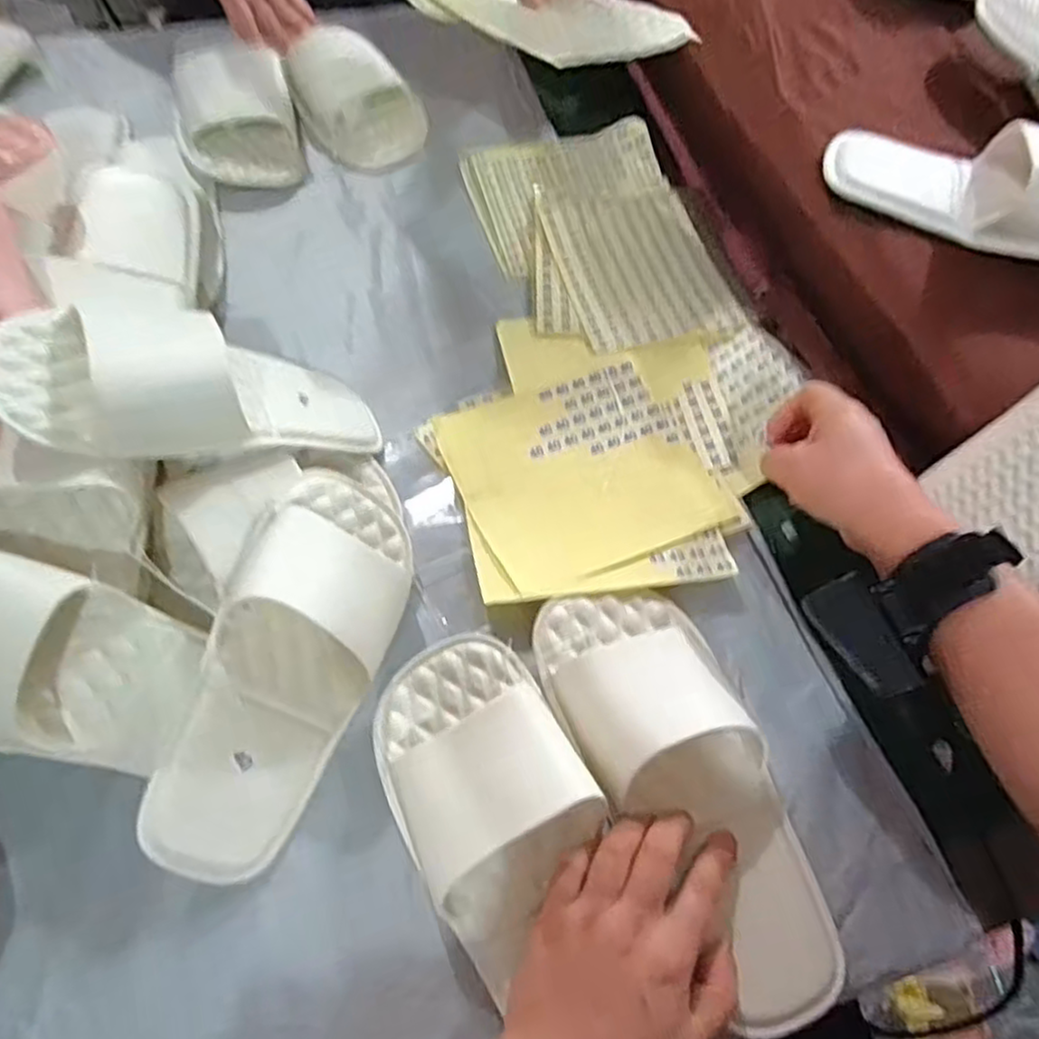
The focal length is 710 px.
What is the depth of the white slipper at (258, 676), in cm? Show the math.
Edges: (365, 489), (180, 877)
True size across the view ≈ 23.9 cm
Apparent size = √((365 − 180)² + (877 − 489)²) = 430 px
Distance from the camera = focal length × true size ÷ apparent size = 710 × 23.9 ÷ 430 = 39.5 cm
